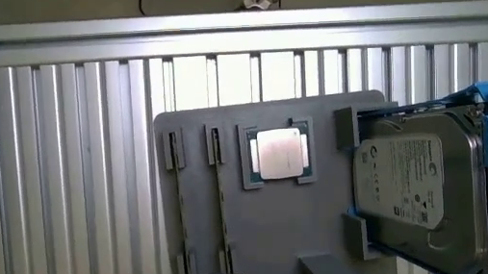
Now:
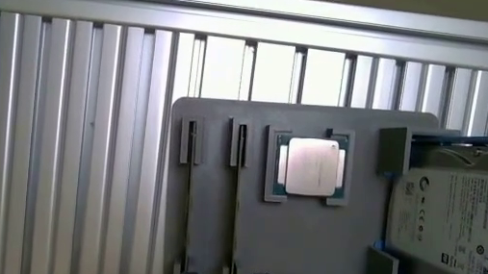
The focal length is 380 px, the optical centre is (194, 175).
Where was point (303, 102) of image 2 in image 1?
[264, 99]
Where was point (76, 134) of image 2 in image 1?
[76, 159]
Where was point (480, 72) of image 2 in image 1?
[412, 47]
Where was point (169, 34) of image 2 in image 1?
[140, 61]
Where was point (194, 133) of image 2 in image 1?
[174, 142]
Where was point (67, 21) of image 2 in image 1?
[53, 66]
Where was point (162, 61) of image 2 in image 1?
[138, 85]
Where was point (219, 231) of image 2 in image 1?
[212, 221]
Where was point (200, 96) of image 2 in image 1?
[176, 109]
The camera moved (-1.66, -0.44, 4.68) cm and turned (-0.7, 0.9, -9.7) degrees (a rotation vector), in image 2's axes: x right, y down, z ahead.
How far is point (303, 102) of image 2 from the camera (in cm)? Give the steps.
Match in image 1: (264, 99)
Lens distortion: small
Corrected for the turn = (264, 99) rotated by (0.7, -0.9, 9.7) degrees = (270, 107)
Parallax in x = 270 - 303 = -33 px
Pixels from centre = 270 - 194 = 76 px
Depth = (focal length * move right - pixels from centre * move ahead) / parallax = (380 * (-1.66) - 76 * 4.68) / (-33) = (-630.8 - 355.68) / (-33) = -986.48 / (-33) = 29.9 cm
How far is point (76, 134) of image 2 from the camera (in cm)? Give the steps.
Match in image 1: (76, 159)
Lens distortion: small
Corrected for the turn = (76, 159) rotated by (0.7, -0.9, 9.7) degrees = (74, 134)
Parallax in x = 74 - 76 = -2 px, too small to triangulate
Estimated depth ≈ 30.2 cm
